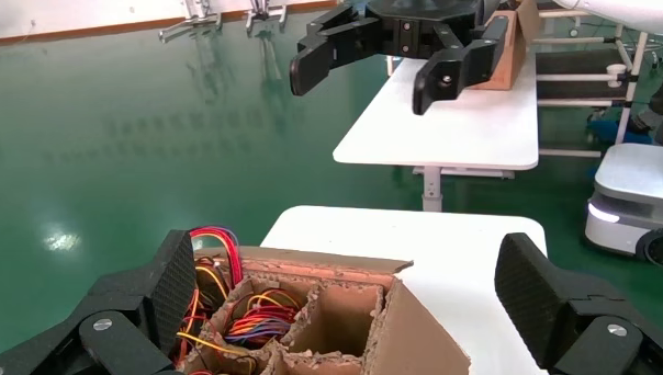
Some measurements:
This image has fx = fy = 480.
Prompt: What is the true 3D distance from the spot at (24,359) to the spot at (380,172)? Report lengths in centimetres.
Response: About 280.2 cm

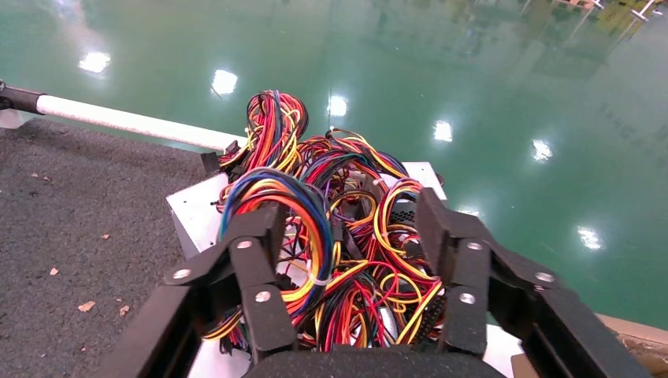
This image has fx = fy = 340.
Prompt: What is the true 3D distance from the spot at (75,305) to the spot at (94,170)? Report lengths in centimetres.
Response: About 20.1 cm

